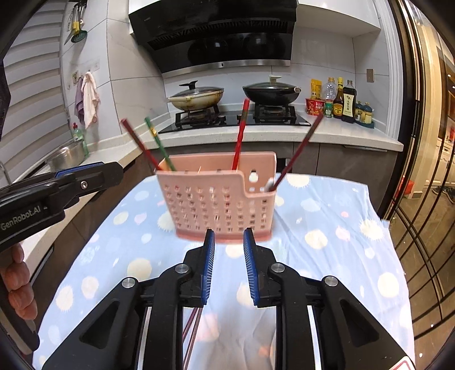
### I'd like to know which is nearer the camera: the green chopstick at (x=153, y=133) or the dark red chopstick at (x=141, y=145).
the dark red chopstick

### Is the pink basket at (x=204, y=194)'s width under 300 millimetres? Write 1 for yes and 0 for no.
1

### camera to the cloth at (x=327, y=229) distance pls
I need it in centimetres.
approximately 30.9 centimetres

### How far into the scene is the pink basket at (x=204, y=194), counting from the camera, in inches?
approximately 10.1 inches

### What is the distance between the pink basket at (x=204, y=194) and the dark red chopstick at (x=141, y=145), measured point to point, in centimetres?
approximately 11.7 centimetres

